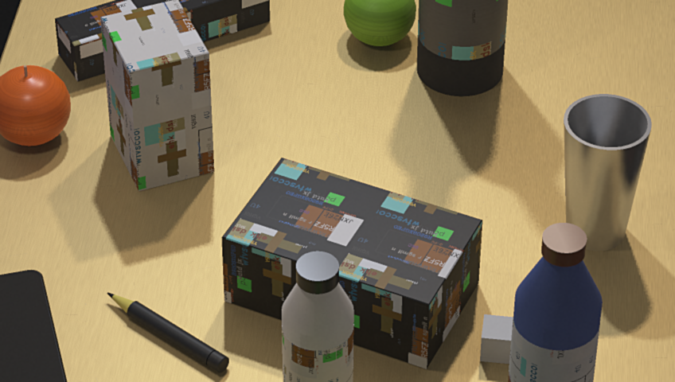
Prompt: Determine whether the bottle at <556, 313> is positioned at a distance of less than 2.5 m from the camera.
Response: yes

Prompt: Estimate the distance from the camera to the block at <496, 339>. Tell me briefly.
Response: 1.65 m from the camera.

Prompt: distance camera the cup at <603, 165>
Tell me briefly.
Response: I'd estimate 1.68 m.

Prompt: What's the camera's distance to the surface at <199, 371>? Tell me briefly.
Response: Maybe 1.66 m.

